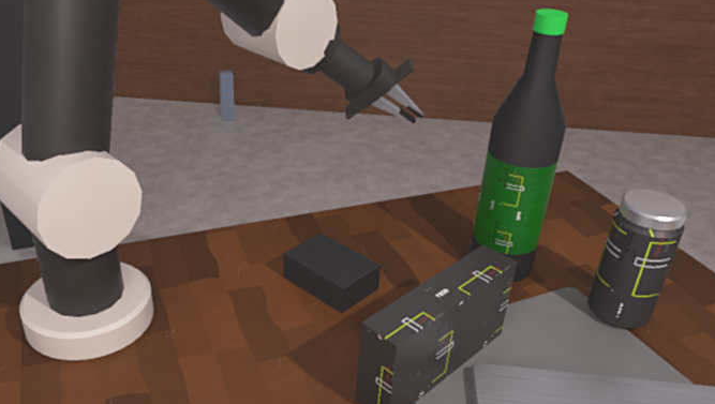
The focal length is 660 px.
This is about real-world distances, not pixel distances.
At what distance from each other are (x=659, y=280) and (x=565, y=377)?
149 millimetres

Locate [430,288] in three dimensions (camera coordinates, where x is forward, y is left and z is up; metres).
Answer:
(0.605, -0.066, -0.079)

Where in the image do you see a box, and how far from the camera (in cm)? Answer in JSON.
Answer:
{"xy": [432, 331], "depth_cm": 57.5}

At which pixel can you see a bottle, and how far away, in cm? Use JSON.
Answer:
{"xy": [523, 152], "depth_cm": 70.1}

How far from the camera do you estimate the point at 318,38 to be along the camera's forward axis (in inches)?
31.59

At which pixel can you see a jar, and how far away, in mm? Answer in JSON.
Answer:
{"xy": [637, 257], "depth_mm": 672}

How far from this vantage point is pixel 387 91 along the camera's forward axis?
2.922 feet

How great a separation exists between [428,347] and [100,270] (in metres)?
0.315

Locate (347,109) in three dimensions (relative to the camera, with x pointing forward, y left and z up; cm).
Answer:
(94.7, 1.4, 13.1)

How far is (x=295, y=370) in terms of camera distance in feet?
2.092

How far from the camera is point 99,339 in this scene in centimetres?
62.0

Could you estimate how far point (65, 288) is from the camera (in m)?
0.614

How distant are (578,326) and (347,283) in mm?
250

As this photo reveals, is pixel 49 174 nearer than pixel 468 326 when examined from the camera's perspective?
Yes

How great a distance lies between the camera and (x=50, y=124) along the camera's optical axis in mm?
542

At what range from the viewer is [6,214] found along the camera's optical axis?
2093 millimetres

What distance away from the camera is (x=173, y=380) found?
24.19 inches

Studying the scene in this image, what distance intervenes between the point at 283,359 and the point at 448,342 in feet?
0.536
